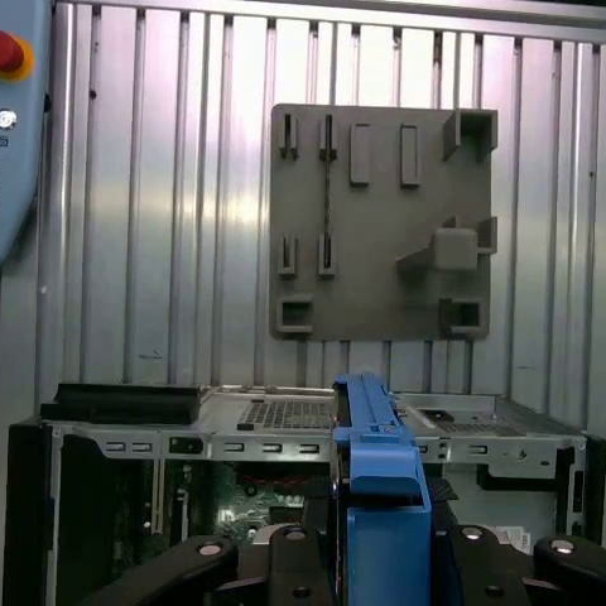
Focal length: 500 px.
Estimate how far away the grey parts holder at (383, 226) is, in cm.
46.5
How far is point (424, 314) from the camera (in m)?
0.473
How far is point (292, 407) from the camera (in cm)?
38.1
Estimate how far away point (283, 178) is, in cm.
46.2
